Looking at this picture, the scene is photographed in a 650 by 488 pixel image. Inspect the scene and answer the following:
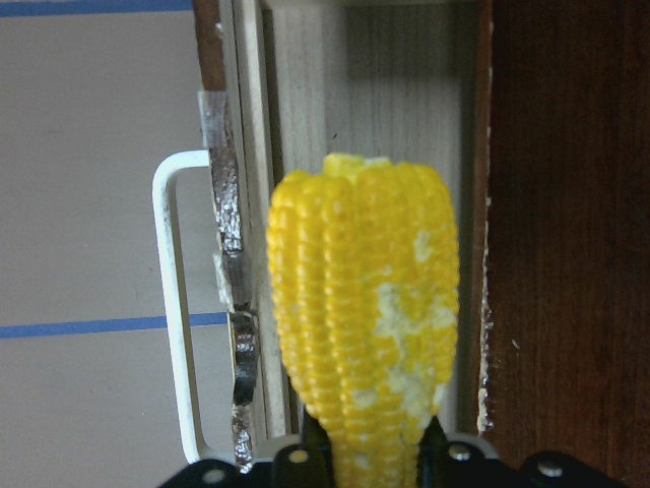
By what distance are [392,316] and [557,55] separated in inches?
4.48

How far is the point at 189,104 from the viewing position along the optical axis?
0.354m

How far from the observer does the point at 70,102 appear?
0.347 m

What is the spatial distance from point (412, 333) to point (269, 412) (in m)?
0.122

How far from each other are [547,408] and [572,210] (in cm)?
7.8

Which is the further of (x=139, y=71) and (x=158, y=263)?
(x=158, y=263)

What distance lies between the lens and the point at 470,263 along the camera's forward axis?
7.41 inches

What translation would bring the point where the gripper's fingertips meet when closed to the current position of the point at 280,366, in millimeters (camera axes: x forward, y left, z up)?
(54, 34, 3)

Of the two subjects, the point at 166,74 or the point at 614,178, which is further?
the point at 166,74

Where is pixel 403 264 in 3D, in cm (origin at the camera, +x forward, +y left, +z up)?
(11.1, -1.8, -0.4)

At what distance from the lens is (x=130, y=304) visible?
1.242ft

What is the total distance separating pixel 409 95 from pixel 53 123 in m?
0.270

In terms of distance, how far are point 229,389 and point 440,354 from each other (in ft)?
1.033

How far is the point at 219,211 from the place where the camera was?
183mm

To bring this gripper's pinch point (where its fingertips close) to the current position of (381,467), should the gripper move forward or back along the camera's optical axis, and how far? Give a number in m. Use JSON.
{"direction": "back", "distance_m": 0.051}

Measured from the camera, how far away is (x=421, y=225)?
0.368 ft

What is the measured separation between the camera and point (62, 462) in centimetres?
40.0

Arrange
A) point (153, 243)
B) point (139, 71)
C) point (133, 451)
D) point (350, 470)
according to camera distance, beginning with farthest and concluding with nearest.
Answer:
1. point (133, 451)
2. point (153, 243)
3. point (139, 71)
4. point (350, 470)

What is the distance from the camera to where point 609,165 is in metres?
0.170

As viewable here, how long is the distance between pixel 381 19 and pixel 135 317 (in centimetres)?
29.0

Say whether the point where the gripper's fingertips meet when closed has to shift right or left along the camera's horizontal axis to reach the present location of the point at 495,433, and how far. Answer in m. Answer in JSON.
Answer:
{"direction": "right", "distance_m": 0.054}

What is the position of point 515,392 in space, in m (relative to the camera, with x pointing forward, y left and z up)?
(0.184, -0.073, -0.057)

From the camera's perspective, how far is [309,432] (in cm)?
12.1

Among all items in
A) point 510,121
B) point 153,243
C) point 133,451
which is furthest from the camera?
point 133,451

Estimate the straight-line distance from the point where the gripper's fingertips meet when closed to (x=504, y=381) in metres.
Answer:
0.060

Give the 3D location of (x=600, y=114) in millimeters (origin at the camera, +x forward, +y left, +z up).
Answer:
(166, -96, 46)
